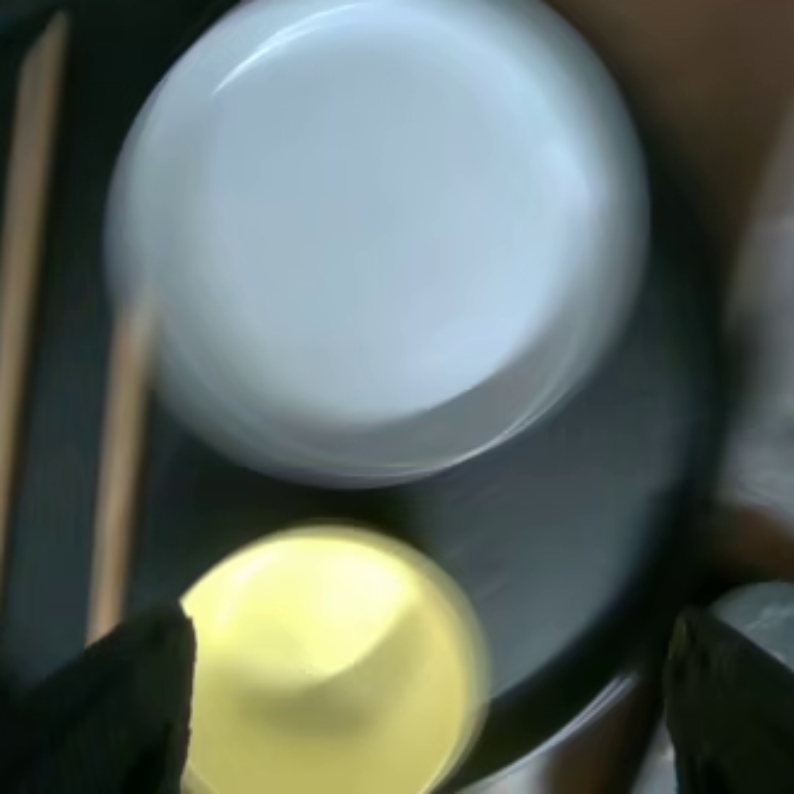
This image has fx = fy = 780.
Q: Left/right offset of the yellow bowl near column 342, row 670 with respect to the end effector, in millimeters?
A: 34mm to the left or so.
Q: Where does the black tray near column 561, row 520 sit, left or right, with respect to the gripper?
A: Right, judging by the image.
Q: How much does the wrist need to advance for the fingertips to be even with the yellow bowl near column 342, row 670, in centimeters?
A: About 16.1cm.
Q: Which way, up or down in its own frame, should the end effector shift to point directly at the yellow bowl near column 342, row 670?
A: Move the gripper down.
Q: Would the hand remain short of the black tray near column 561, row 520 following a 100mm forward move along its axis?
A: Yes
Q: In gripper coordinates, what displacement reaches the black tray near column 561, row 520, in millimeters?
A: The gripper should go 58mm to the right, 133mm down and 206mm forward.
